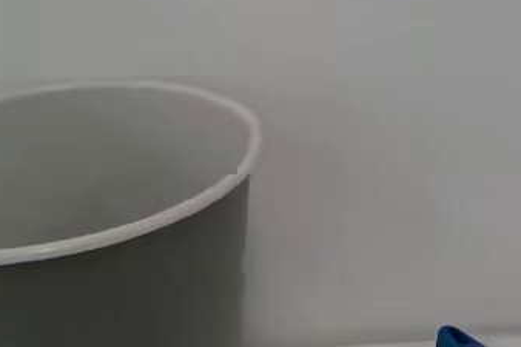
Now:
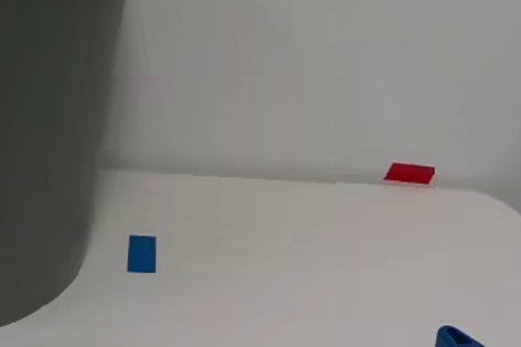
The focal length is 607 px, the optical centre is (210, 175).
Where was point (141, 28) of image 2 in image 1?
[255, 220]
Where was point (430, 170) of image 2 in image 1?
out of view
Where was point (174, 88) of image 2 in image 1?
[295, 269]
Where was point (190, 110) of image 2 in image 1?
[313, 286]
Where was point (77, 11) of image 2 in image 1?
[203, 284]
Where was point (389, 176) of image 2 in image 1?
out of view
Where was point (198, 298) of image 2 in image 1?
out of view
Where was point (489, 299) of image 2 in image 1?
out of view
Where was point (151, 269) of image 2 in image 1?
out of view
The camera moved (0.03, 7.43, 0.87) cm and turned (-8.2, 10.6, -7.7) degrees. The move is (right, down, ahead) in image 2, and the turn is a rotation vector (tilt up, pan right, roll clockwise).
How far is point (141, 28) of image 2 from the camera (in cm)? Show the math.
In image 1: (255, 220)
Lens distortion: small
Without the rotation = (255, 220) rotated by (8.2, -10.6, 7.7) degrees = (142, 131)
Shift in y = 131 - 28 = 103 px
Pixels from centre = 131 - 175 = -44 px
Depth = (focal length · move down - pixels from centre · move ahead) / shift = (607 · 7.43 - (-44) · 0.87) / 103 = (4510.01 - (-38.28)) / 103 = 4548.29 / 103 = 44.2 cm
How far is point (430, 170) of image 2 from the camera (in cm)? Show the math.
In image 1: out of view, so can't triangulate
Depth ≈ 54.9 cm
